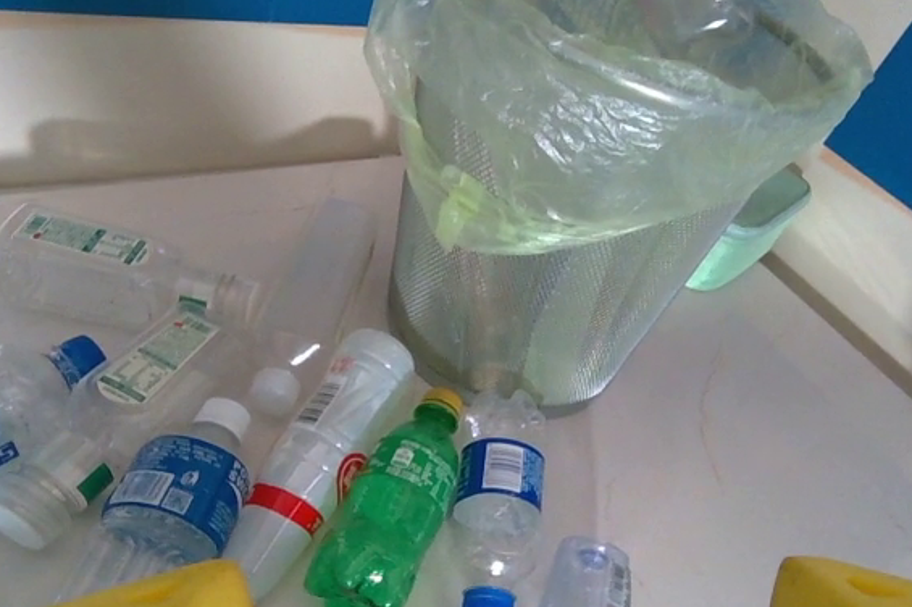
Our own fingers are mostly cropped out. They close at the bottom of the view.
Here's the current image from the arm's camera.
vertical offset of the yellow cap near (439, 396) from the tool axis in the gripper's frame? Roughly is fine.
Go 15 cm down.

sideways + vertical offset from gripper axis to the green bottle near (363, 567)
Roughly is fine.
It's 8 cm left and 18 cm down.

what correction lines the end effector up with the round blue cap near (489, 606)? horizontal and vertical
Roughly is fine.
Shift it 1 cm left and 21 cm down.

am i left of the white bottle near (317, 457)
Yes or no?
no

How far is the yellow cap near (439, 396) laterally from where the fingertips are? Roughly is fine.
From here, 5 cm left.

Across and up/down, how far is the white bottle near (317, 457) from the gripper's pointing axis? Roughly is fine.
It's 11 cm left and 14 cm down.

